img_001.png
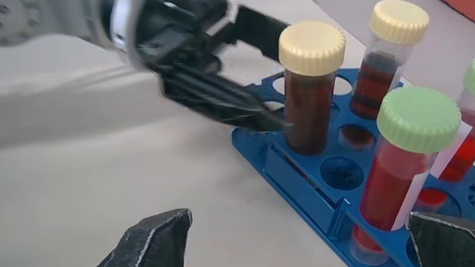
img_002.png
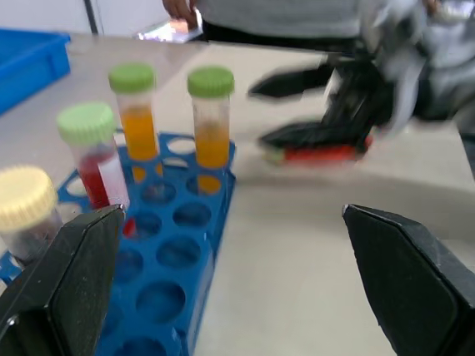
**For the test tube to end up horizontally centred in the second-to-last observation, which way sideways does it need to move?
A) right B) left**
B

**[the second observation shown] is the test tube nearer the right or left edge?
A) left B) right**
A

